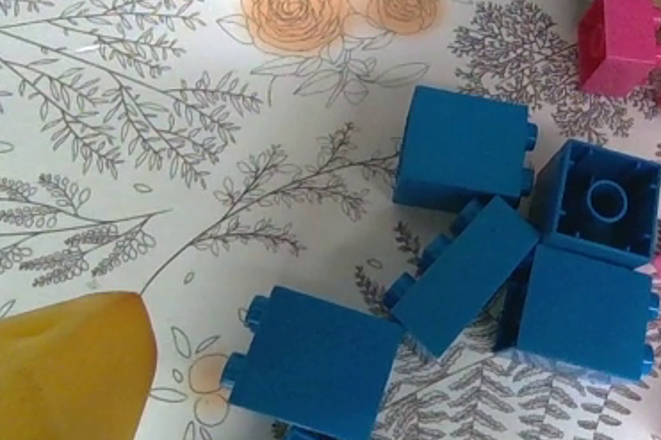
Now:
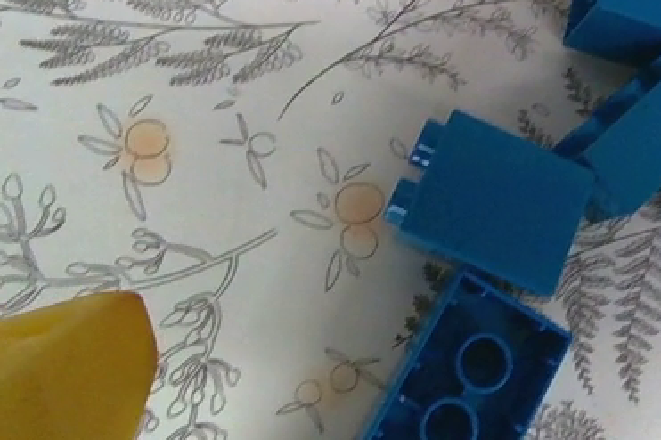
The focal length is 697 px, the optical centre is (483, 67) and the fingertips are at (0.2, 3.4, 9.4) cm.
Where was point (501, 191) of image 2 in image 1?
[318, 355]
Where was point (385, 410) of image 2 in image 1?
out of view
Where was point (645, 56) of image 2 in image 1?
[460, 205]
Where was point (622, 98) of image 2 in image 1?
[431, 252]
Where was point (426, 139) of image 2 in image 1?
[253, 313]
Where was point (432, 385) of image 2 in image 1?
out of view
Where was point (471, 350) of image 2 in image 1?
out of view
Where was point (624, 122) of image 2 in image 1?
[428, 275]
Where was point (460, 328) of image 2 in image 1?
out of view
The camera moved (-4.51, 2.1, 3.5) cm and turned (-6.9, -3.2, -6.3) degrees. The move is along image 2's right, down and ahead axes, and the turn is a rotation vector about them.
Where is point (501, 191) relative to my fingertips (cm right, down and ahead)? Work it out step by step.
Same point in image 1: (318, 355)
Lens distortion: small
Without the rotation = (318, 355) rotated by (6.9, 3.2, 6.3) degrees = (340, 242)
Parallax in x = 340 − 501 = -161 px
Pixels from centre = 340 − 483 = -143 px
Depth = (focal length × move right − pixels from centre × move ahead) / parallax = (697 × (-4.51) − (-143) × 3.5) / (-161) = (-3143.47 − (-500.5)) / (-161) = -2642.97 / (-161) = 16.4 cm
Right of the camera = (x − centre x) × depth / focal length = (501 − 483) × 16.4 / 697 = 0.4 cm
Down from the camera = (y − centre y) × depth / focal length = (191 − 67) × 16.4 / 697 = 2.9 cm
From the fingertips = (right, down, depth) − fingertips = (0.4, 2.9, 16.4) − (0.2, 3.4, 9.4) = (0.2, -0.5, 7.0) cm
Between the fingers? no
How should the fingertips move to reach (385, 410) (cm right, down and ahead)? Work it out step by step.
Same point in image 1: out of view, so can't triangulate
Depth by eye ≈ 15.1 cm
Right of the camera = (x − centre x) × depth / focal length = (385 − 483) × 15.1 / 697 = -2.1 cm
Down from the camera = (y − centre y) × depth / focal length = (410 − 67) × 15.1 / 697 = 7.4 cm
From the fingertips = (right, down, depth) − fingertips = (-2.1, 7.4, 15.1) − (0.2, 3.4, 9.4) = (-2.3, 4.0, 5.7) cm
Between the fingers? no
